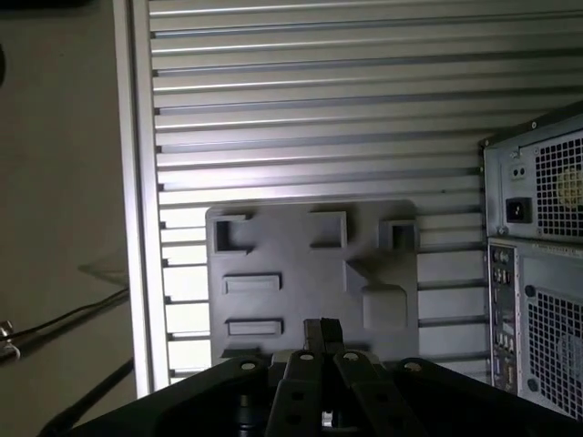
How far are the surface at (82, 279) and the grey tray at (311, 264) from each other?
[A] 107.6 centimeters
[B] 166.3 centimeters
A

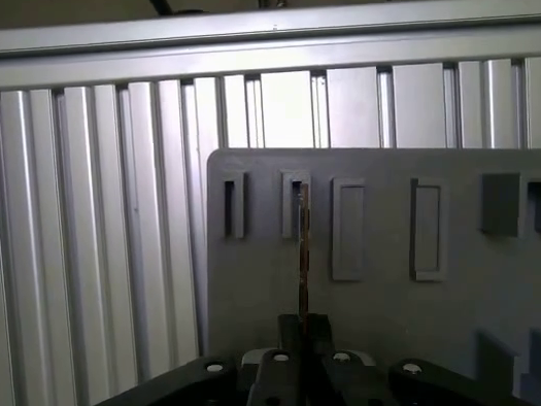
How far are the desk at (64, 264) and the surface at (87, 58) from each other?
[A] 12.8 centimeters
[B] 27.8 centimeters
A

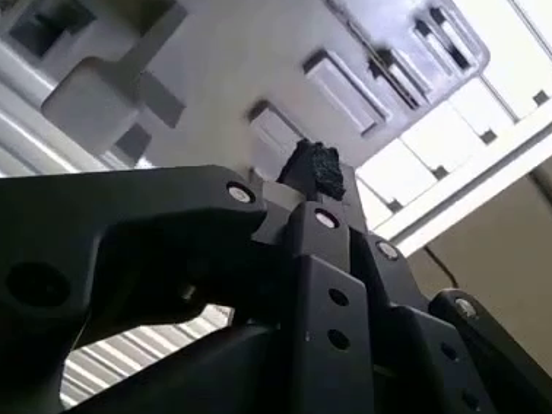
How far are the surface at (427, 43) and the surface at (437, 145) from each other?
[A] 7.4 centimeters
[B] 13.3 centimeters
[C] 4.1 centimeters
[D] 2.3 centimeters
A

